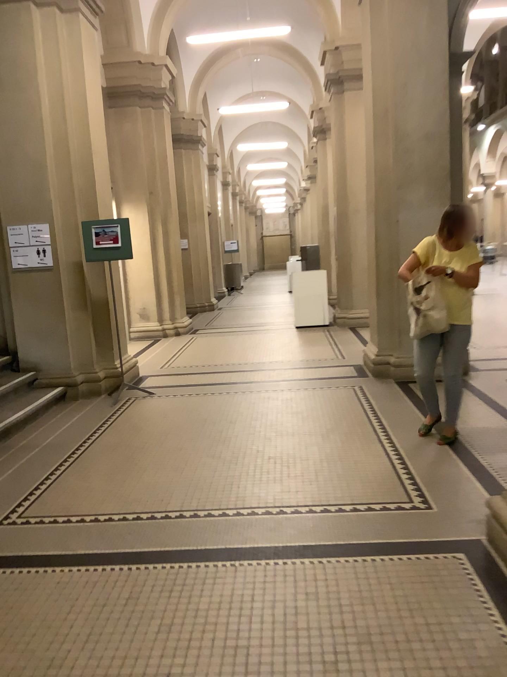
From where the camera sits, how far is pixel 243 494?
3.31 metres

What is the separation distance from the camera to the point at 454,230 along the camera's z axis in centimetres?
384

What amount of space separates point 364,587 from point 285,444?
1788 mm

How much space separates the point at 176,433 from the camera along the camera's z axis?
447 centimetres

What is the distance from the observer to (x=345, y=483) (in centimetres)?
337

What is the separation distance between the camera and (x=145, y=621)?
2.22 metres

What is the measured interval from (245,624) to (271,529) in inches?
29.1

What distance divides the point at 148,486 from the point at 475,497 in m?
1.92

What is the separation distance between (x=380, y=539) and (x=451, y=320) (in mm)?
1740

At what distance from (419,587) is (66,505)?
206 centimetres

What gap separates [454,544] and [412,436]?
1541 mm

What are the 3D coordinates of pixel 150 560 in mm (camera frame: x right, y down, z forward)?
(-488, 1049, 2648)

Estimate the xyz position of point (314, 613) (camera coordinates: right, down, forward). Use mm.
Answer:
(233, 1078, 2201)

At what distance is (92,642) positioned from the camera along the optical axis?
83.6 inches

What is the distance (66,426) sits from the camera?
4.89 meters

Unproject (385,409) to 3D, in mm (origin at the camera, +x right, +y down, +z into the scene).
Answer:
(1106, 619, 4770)

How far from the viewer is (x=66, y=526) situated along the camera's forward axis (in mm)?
3064

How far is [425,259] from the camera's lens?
388 cm
